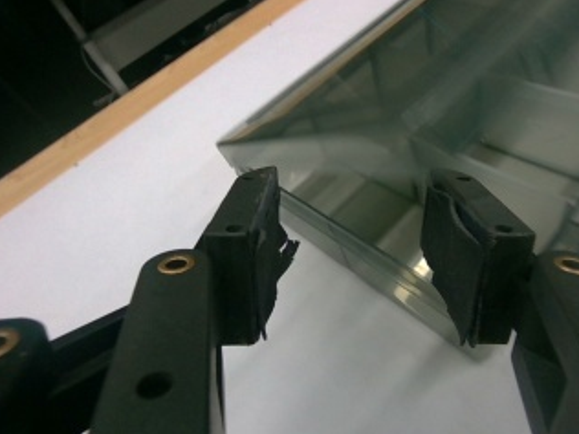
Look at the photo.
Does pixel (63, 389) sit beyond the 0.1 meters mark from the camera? no
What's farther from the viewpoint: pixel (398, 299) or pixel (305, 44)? pixel (305, 44)
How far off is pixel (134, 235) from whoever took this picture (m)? about 0.241 meters
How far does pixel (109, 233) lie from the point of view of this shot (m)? about 0.249 meters
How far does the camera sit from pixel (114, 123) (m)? about 0.376 meters
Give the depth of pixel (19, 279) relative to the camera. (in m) about 0.249 meters
